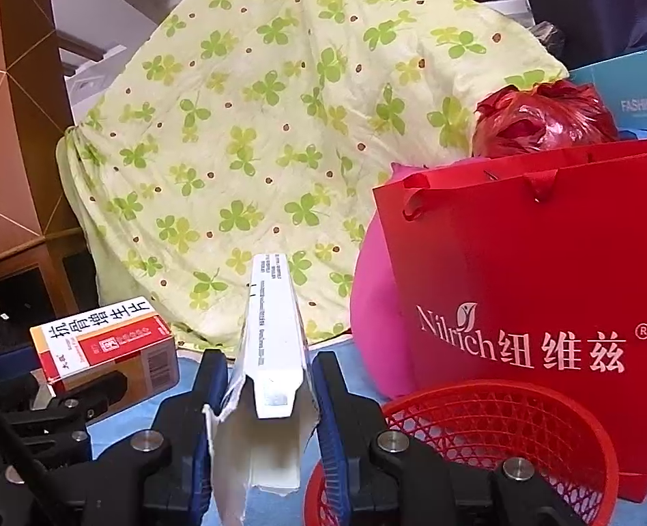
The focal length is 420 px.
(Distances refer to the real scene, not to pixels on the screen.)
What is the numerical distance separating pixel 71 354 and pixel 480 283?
0.313 m

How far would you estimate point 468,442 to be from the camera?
1.222 ft

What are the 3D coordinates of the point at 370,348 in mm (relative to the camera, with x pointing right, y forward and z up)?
(75, 650, -133)

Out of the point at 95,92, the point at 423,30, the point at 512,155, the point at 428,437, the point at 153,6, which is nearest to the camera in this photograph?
the point at 428,437

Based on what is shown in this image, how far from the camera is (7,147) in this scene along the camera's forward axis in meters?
0.997

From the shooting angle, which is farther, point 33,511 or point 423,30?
point 423,30

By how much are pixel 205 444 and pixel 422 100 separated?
755 mm

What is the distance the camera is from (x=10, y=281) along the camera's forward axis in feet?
3.565

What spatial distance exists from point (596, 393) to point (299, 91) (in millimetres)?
1064

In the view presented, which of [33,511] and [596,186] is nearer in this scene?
[33,511]

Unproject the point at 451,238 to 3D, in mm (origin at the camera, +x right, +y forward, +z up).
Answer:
(113, 358, 21)

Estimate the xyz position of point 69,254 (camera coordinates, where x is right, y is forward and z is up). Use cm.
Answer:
(-79.8, 115.6, 2.3)

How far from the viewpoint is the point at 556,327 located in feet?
0.996

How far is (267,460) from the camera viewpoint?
110 mm

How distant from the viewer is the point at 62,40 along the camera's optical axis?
9.498 ft

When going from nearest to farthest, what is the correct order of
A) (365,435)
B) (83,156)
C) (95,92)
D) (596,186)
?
1. (365,435)
2. (596,186)
3. (83,156)
4. (95,92)

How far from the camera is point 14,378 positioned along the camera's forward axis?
19.1 centimetres

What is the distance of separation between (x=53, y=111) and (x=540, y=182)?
4.974 ft

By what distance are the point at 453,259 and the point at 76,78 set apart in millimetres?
4790

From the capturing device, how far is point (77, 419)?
160 millimetres

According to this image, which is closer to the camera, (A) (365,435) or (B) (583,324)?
(A) (365,435)

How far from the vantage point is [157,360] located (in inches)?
8.99

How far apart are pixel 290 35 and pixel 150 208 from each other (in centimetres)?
67.1
